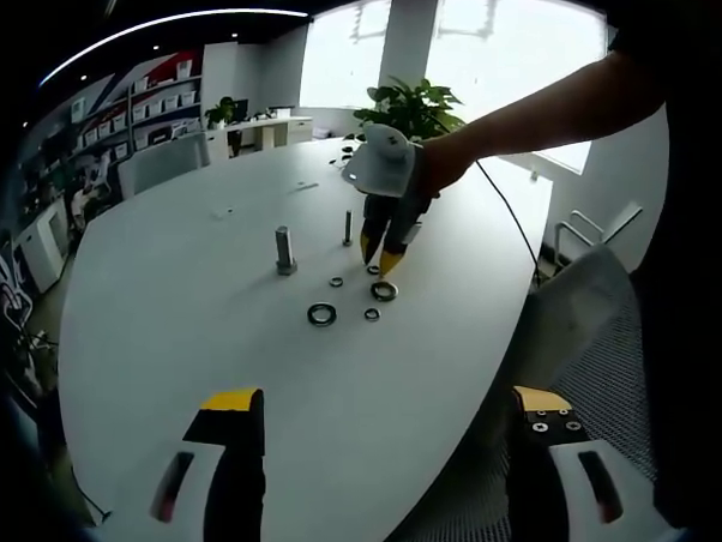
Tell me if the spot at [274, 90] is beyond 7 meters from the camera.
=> no
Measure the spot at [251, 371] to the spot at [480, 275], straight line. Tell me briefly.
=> 0.356 meters
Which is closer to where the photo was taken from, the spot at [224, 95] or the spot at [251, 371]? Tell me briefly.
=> The spot at [251, 371].
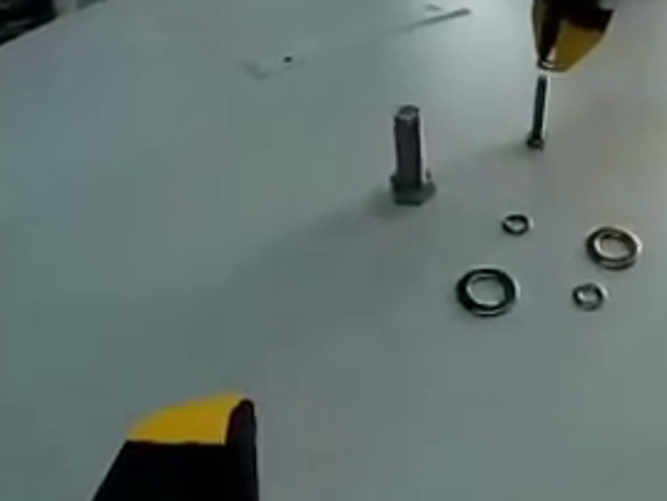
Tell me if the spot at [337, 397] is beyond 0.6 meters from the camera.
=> no
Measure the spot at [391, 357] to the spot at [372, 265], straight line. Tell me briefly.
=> 0.069 meters
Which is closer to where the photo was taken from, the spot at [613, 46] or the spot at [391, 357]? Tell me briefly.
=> The spot at [391, 357].
